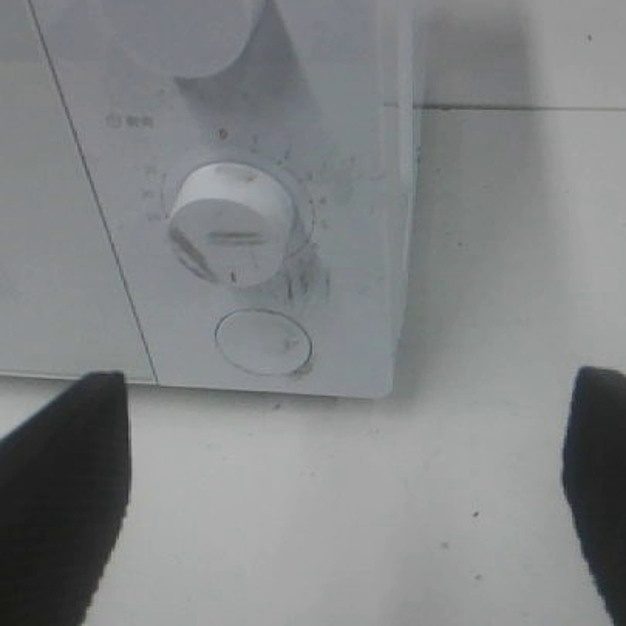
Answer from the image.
<question>Relative to my fingertips, how far to the side is the white microwave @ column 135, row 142 in cm?</question>
<answer>6.2 left</answer>
<question>What's the approach distance from the fingertips to the white microwave in cm? Number only.</question>
<answer>12.8</answer>
<question>which way in the cam pic up or down so the jaws face the white microwave</question>
<answer>up</answer>
